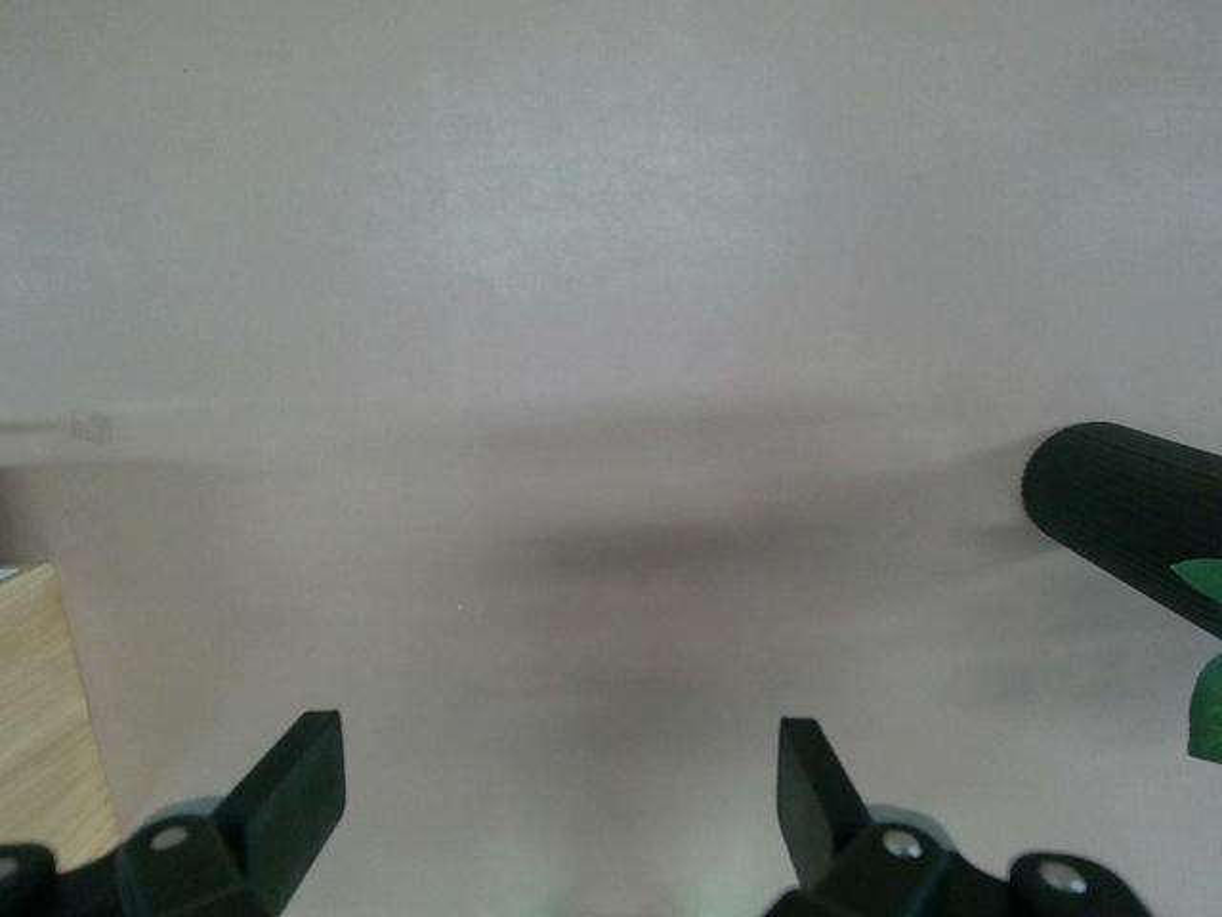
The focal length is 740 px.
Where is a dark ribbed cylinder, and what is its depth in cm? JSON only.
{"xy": [1131, 497], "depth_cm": 43.5}
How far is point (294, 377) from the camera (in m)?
0.532
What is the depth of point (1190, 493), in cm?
39.9
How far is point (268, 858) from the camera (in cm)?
12.2
